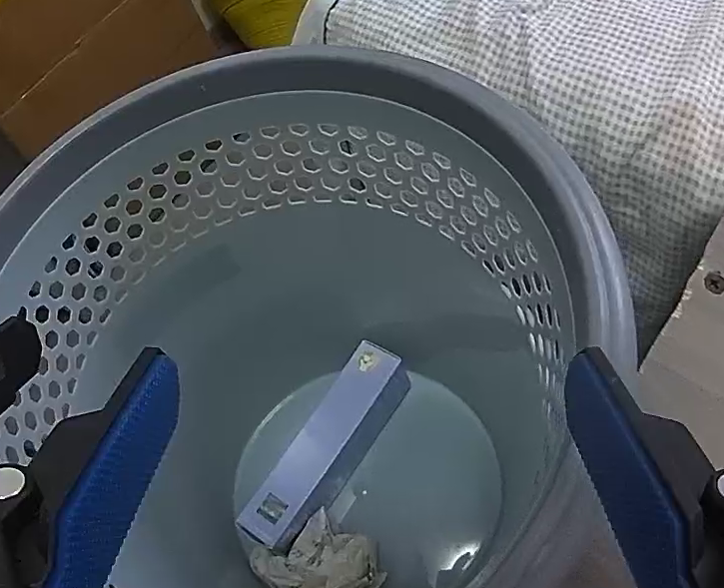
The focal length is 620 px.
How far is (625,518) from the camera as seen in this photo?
89 mm

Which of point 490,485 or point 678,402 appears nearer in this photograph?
point 678,402

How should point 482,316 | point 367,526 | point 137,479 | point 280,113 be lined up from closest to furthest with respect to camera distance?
point 137,479
point 280,113
point 482,316
point 367,526

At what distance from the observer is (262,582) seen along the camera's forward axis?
375 millimetres

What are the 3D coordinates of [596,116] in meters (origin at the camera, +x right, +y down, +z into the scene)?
(0.147, -0.108, 0.352)

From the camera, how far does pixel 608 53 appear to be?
36.3 cm

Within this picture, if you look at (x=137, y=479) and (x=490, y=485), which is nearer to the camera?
(x=137, y=479)

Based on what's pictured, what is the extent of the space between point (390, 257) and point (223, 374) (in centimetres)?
15.1

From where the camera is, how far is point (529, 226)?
213 mm

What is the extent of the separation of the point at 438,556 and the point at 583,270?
0.886 feet

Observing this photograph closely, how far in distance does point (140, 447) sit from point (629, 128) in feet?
1.113

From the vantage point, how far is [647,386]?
6.73 inches

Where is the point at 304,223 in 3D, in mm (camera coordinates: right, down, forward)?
(-31, -38, 327)

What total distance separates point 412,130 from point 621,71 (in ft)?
0.644

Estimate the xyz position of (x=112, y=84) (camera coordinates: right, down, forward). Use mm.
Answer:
(-412, -332, 904)

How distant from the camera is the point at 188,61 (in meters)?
1.004

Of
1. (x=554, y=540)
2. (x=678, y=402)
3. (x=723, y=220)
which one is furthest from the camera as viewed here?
(x=723, y=220)

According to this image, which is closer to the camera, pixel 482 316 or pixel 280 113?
pixel 280 113

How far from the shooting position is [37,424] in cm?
25.7

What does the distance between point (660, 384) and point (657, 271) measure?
216mm

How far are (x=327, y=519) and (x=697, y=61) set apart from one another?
1.234ft

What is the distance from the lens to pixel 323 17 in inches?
19.35

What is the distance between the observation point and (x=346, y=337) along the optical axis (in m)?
0.417
